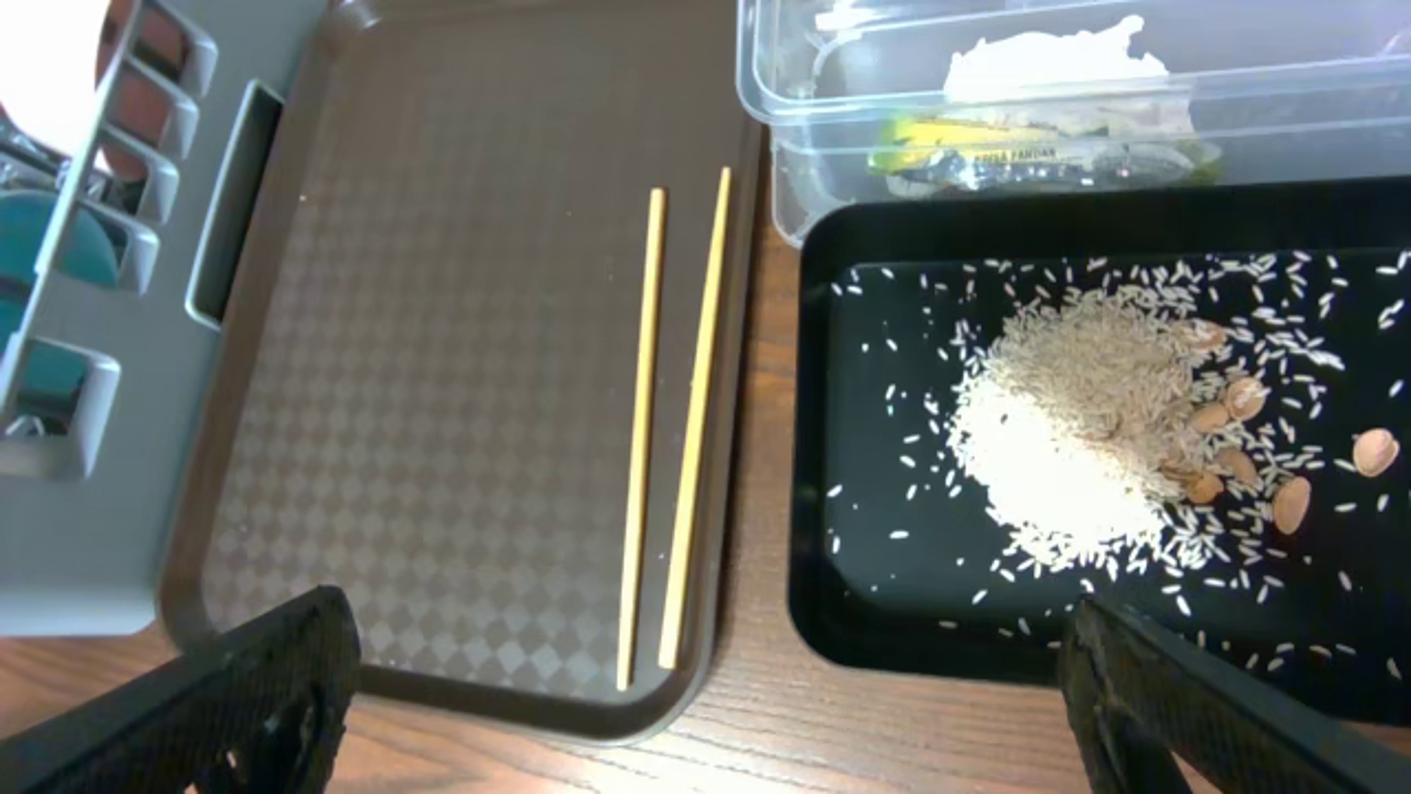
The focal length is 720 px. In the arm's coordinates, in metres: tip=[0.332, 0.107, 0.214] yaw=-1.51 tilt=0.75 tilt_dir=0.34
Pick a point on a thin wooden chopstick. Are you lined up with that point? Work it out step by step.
Thin wooden chopstick: at (684, 537)
Going straight down, the gripper lands at: (830, 625)
Error right in the picture: about -0.062 m
Error up in the picture: about 0.037 m
Picture right, in the arm's axes = (cos(yaw), sin(yaw)) = (cos(-1.51), sin(-1.51)) = (0.061, -0.998)
Picture up, in the arm's axes = (-sin(yaw), cos(yaw)) = (0.998, 0.061)
Move = error right * picture right + error up * picture up = -0.062 * (0.061, -0.998) + 0.037 * (0.998, 0.061) = (0.033, 0.064) m
Target = tip + move = (0.332, 0.107) + (0.033, 0.064) = (0.365, 0.171) m
Distance to move = sqrt(0.033^2 + 0.064^2) = 0.072 m
Lined up (within 0.02 m)? 0.072 >= 0.02, so no
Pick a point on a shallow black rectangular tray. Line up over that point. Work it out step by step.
Shallow black rectangular tray: at (874, 592)
Going straight down, the gripper lands at: (830, 625)
Error right in the picture: about 0.019 m
Error up in the picture: about 0.013 m
Picture right, in the arm's axes = (cos(yaw), sin(yaw)) = (cos(-1.51), sin(-1.51)) = (0.061, -0.998)
Picture up, in the arm's axes = (-sin(yaw), cos(yaw)) = (0.998, 0.061)
Move = error right * picture right + error up * picture up = 0.019 * (0.061, -0.998) + 0.013 * (0.998, 0.061) = (0.014, -0.018) m
Target = tip + move = (0.332, 0.107) + (0.014, -0.018) = (0.346, 0.089) m
Distance to move = sqrt(0.014^2 + (-0.018)^2) = 0.023 m
Lined up to begin with (within 0.02 m)? 0.023 >= 0.02, so no
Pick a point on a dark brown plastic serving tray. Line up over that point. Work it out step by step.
Dark brown plastic serving tray: at (408, 475)
Going straight down, the gripper lands at: (830, 625)
Error right in the picture: about -0.210 m
Error up in the picture: about 0.069 m
Picture right, in the arm's axes = (cos(yaw), sin(yaw)) = (cos(-1.51), sin(-1.51)) = (0.061, -0.998)
Picture up, in the arm's axes = (-sin(yaw), cos(yaw)) = (0.998, 0.061)
Move = error right * picture right + error up * picture up = -0.210 * (0.061, -0.998) + 0.069 * (0.998, 0.061) = (0.056, 0.214) m
Target = tip + move = (0.332, 0.107) + (0.056, 0.214) = (0.388, 0.321) m
Distance to move = sqrt(0.056^2 + 0.214^2) = 0.221 m
Lined up to begin with (within 0.02 m)? 0.221 >= 0.02, so no
